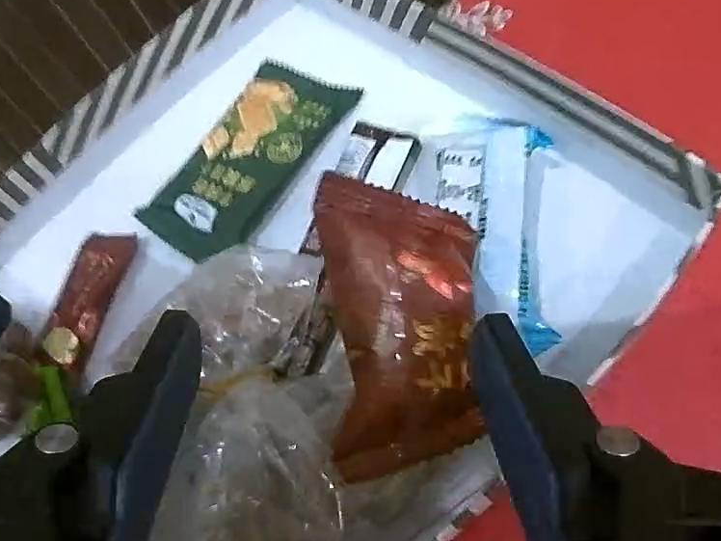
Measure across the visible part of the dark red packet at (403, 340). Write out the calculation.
Actual span: about 6.7 cm
Edge pixels: (392, 193), (414, 464)
Apparent span = sqrt((414 - 392)^2 + (464 - 193)^2) = 272 px
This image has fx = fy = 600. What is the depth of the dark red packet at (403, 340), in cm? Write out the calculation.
Depth = focal length * actual span / apparent span = 600 * 6.7 / 272 = 14.8 cm
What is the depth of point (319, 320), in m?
0.167
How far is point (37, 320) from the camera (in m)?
0.234
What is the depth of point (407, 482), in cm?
13.4
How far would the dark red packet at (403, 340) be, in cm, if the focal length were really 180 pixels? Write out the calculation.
Depth = focal length * actual span / apparent span = 180 * 6.7 / 272 = 4.4 cm
